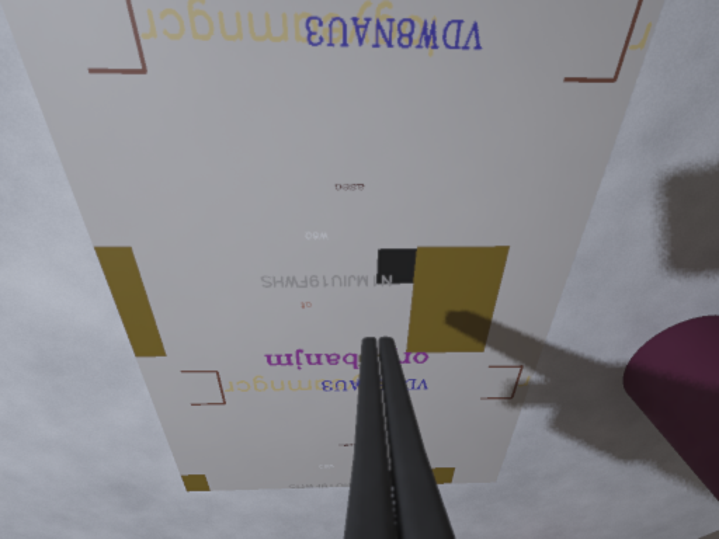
**Question:** Is pixel [153, 480] further away from the camera than pixel [181, 58]? Answer yes or no.
**Answer:** yes

**Question:** I need the actual distance from pixel [381, 125] to pixel [614, 389], not the on-screen one. Measure in millimeters.
**Answer:** Estimated: 201 millimeters.

**Question:** Work out how much farther pixel [614, 389] lies from the camera than pixel [33, 3] does. Measure in millimeters.
**Answer:** Pixel [614, 389] sits 99 millimeters further back.

